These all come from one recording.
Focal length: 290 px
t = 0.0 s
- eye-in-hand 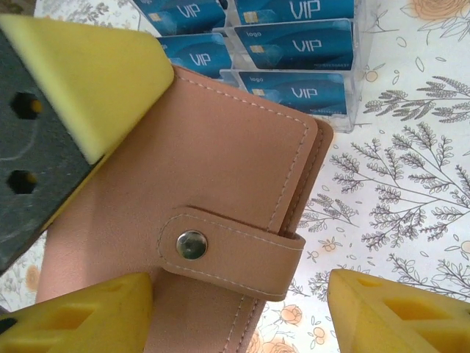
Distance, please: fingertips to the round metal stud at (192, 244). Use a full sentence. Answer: The distance from the fingertips to the round metal stud at (192, 244) is 2.4 cm.
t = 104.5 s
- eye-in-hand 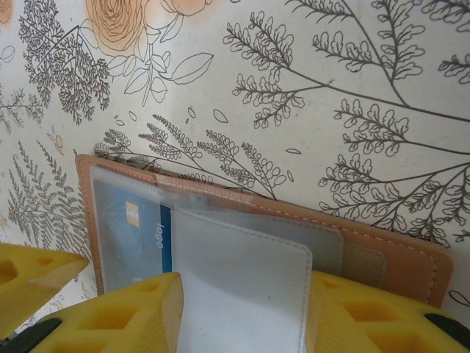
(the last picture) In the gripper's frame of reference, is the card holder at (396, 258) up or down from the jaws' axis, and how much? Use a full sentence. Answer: Seen from the wrist camera, the card holder at (396, 258) sits off the gripper axis vertically, at 1.8 cm up.
